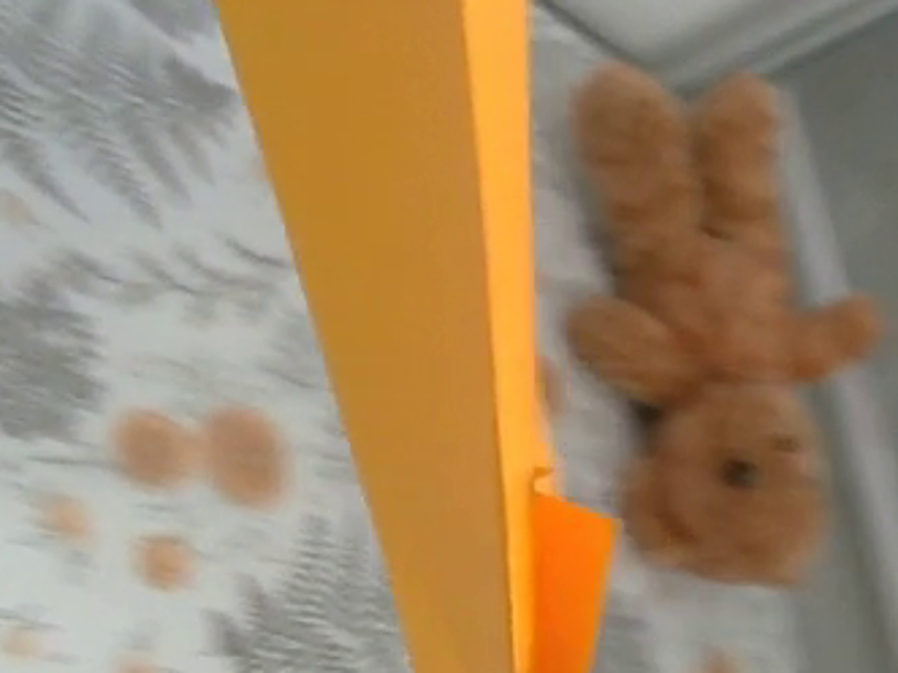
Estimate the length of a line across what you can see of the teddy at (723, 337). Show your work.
Real span ≈ 31.2 cm
Endpoints: (718, 578), (730, 78)
Span in the image = √((730 − 718)² + (578 − 78)²) = 500 px
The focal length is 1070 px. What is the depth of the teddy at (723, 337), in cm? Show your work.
Distance = focal length × real span / span in the image = 1070 × 31.2 / 500 = 66.8 cm
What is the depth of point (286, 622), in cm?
39.5
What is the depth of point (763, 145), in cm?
66.9
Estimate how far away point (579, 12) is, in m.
0.841
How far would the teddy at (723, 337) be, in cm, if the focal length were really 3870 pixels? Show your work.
Distance = focal length × real span / span in the image = 3870 × 31.2 / 500 = 241.5 cm
